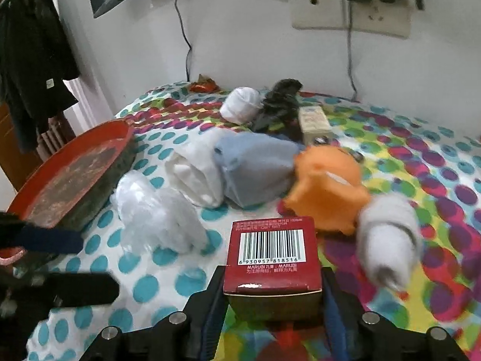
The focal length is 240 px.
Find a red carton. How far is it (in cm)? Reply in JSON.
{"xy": [273, 273], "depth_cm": 10.1}
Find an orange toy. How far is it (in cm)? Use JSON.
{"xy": [328, 191], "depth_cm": 13.6}
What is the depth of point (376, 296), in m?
0.129
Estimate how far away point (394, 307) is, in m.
0.122
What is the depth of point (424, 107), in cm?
25.8
